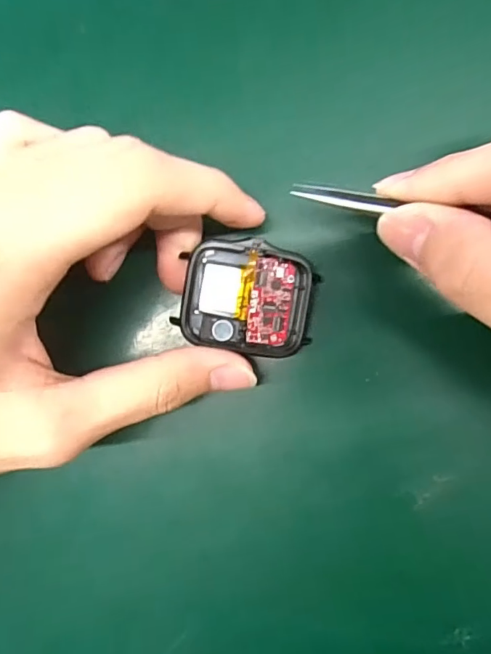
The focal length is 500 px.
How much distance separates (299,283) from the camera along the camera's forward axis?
0.577ft

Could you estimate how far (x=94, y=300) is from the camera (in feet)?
0.594

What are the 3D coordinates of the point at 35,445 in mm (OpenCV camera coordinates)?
(-61, 34, 144)

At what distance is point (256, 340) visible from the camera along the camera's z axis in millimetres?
176

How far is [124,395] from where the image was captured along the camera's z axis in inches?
6.02

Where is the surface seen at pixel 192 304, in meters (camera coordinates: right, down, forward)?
(-0.018, -0.008, 0.173)

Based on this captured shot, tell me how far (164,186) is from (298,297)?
6.4 cm

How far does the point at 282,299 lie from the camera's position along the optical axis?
0.176m

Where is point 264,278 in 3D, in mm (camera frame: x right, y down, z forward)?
(7, -17, 174)

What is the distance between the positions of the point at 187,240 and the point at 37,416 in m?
0.075

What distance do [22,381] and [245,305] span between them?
0.075 metres

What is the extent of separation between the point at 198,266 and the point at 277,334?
37 mm

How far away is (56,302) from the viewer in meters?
0.170

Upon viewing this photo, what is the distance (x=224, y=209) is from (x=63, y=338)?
0.239ft

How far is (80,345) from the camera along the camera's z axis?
179 mm

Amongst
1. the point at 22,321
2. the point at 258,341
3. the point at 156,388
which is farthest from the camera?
the point at 258,341

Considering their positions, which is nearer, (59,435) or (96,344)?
(59,435)

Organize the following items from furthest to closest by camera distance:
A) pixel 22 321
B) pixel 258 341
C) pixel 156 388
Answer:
pixel 258 341, pixel 156 388, pixel 22 321

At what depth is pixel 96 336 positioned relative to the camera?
7.22 inches

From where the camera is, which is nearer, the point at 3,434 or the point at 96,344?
the point at 3,434

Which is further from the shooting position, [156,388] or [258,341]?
[258,341]

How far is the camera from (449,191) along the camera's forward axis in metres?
0.135
